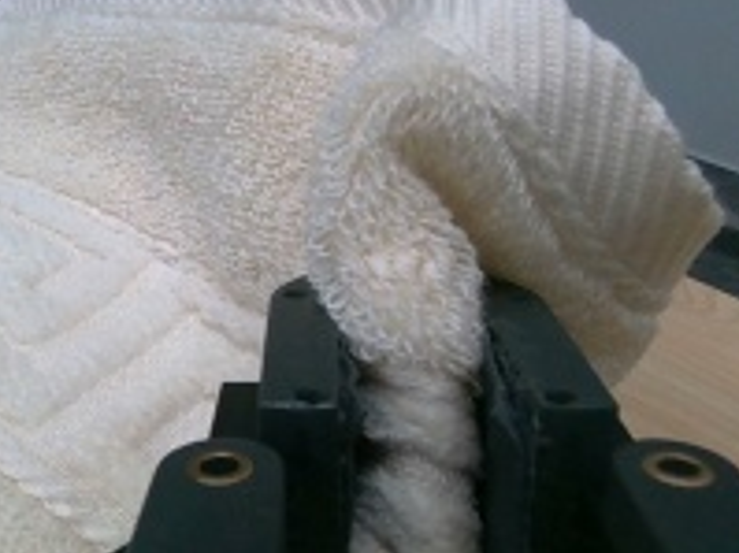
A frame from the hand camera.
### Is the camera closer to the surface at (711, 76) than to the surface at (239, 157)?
no

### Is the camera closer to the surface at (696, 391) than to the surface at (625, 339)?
no

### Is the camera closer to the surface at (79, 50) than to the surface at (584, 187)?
no

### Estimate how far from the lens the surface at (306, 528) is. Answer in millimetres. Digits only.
74

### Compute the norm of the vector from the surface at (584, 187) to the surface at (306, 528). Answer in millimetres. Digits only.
49

